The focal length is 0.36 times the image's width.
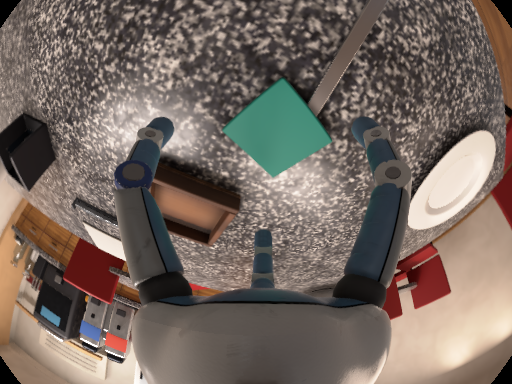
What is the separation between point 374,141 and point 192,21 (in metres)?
0.169

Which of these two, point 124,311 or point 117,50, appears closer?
point 117,50

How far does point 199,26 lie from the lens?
10.6 cm

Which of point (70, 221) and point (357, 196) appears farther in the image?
point (70, 221)

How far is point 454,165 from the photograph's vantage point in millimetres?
174

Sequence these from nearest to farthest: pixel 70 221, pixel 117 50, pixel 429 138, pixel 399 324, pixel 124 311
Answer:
1. pixel 117 50
2. pixel 429 138
3. pixel 70 221
4. pixel 124 311
5. pixel 399 324

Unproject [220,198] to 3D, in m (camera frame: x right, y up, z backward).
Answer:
(-0.045, -0.008, -0.230)

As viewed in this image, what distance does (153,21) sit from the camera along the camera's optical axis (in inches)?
3.74

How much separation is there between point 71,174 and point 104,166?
13.4 cm

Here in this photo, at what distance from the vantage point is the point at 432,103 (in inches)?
4.97

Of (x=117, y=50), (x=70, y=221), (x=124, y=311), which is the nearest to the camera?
(x=117, y=50)

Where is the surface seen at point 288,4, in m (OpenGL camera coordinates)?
(0.026, 0.152, -0.090)

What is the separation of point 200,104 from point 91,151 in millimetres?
208

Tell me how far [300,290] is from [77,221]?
0.855 m

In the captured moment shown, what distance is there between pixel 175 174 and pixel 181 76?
0.121 meters

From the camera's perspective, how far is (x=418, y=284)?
123.6 cm

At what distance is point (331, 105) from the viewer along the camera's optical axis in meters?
0.156

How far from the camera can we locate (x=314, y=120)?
0.155 meters

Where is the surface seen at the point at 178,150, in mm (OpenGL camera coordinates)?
(-93, 50, -203)

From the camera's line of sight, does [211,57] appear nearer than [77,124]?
Yes

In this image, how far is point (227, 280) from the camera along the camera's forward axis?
56.6 cm

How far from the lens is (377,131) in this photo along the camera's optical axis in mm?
83

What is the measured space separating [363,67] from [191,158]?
21.4 centimetres
